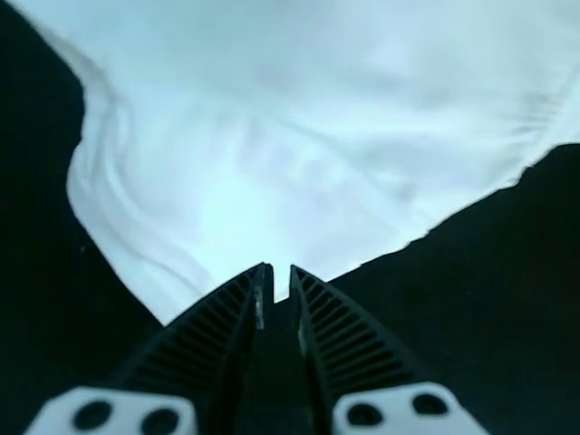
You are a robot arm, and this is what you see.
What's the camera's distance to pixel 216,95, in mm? Around 176 millimetres.
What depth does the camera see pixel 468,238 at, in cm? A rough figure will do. It's about 20 centimetres away.
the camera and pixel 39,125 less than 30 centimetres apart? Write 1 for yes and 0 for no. 1
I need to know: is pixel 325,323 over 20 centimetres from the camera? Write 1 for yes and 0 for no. 0
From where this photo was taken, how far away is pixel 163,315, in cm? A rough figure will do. The camera is 22 centimetres from pixel 163,315.
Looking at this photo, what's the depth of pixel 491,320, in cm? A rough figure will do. The camera is 22 centimetres from pixel 491,320.
